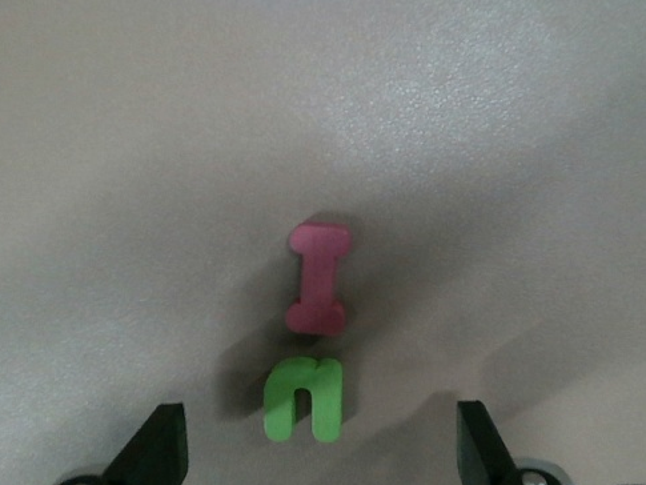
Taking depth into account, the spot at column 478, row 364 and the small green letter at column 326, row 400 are 5 centimeters apart.
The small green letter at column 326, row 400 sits 16 centimeters from the camera.
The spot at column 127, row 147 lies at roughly 16 centimeters from the camera.
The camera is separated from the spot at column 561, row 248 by 15 centimeters.
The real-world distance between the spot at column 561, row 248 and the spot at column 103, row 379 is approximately 15 centimeters.
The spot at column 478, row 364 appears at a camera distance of 16 centimeters.
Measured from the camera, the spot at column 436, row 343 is 16 centimeters away.
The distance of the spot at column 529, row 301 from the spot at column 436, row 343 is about 3 centimeters.
